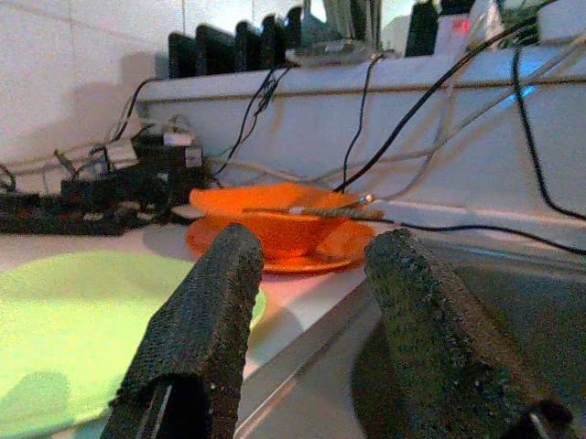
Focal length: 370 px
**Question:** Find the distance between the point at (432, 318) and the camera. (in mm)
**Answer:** Maybe 70 millimetres.

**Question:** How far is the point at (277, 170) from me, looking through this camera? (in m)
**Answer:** That's 0.639 metres.

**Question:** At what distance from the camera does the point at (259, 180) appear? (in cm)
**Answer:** Approximately 65.5 centimetres.

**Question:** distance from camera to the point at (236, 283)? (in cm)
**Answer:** The camera is 7.6 centimetres from the point at (236, 283).

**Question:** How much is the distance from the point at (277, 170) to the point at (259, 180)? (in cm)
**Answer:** Approximately 4.0 centimetres.

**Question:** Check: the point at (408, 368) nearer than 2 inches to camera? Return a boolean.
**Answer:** false

